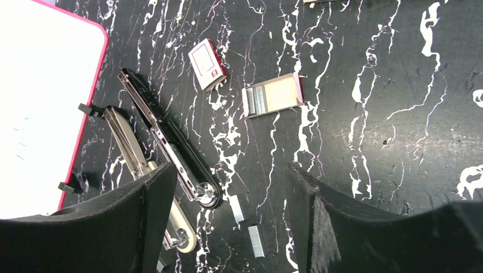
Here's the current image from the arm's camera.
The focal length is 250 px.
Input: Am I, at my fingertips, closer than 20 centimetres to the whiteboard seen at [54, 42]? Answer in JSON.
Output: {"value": false}
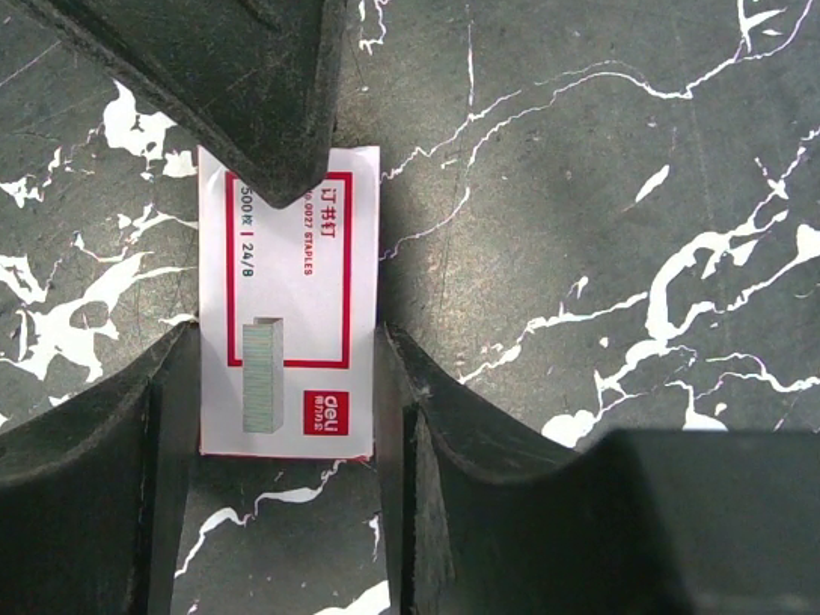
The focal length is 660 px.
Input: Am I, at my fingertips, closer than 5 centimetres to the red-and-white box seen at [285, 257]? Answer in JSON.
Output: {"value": true}
